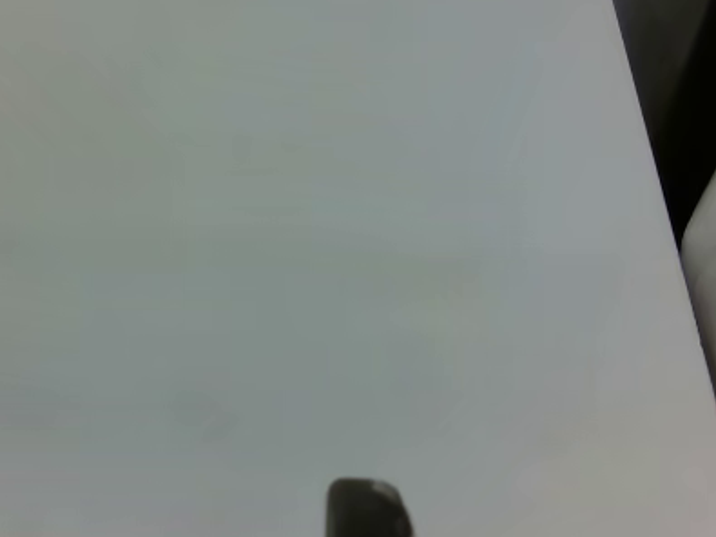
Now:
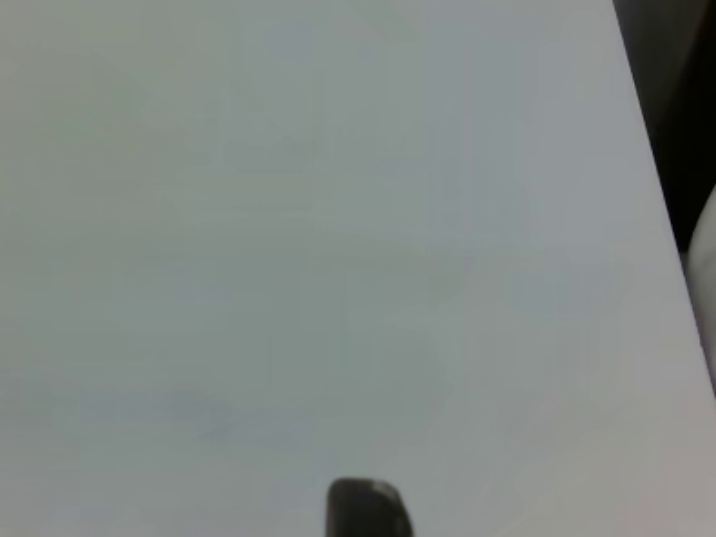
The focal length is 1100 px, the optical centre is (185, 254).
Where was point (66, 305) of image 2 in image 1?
[65, 305]
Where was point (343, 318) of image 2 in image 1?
[342, 318]
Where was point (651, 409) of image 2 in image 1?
[650, 409]
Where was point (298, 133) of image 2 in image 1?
[297, 133]
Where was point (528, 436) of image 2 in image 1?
[527, 436]
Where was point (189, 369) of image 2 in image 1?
[188, 368]
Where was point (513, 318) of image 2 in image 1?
[513, 318]
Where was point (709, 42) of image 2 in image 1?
[709, 43]
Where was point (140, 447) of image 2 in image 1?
[139, 446]
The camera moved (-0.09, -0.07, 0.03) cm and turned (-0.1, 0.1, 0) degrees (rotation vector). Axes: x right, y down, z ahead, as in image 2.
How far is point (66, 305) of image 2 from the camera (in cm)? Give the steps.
In image 1: (65, 305)
Lens distortion: small
Without the rotation = (65, 305) rotated by (0.1, -0.1, 0) degrees = (63, 303)
Disparity in x = 63 − 66 = -3 px, too small to triangulate
Estimated depth ≈ 51.6 cm
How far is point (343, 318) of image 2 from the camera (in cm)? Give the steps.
In image 1: (342, 318)
Lens distortion: small
Without the rotation = (342, 318) rotated by (0.1, -0.1, 0) degrees = (340, 316)
Disparity in x = 340 − 343 = -3 px, too small to triangulate
Estimated depth ≈ 52.3 cm
